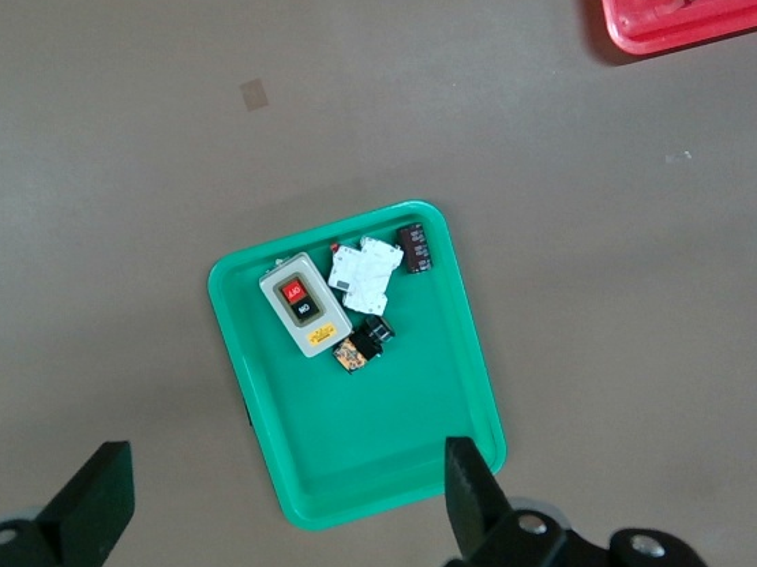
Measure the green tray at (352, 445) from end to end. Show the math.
Real size ~ 32.6 cm
Edges: (318, 228), (402, 503)
Apparent size = sqrt((402 - 318)**2 + (503 - 228)**2) = 288 px
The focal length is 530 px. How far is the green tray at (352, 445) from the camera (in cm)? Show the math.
Depth = focal length * real size / apparent size = 530 * 32.6 / 288 = 60.0 cm
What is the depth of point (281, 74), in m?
0.551
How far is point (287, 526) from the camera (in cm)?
62.2
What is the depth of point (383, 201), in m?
0.572
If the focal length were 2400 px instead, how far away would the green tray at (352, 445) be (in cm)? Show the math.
Depth = focal length * real size / apparent size = 2400 * 32.6 / 288 = 271.7 cm
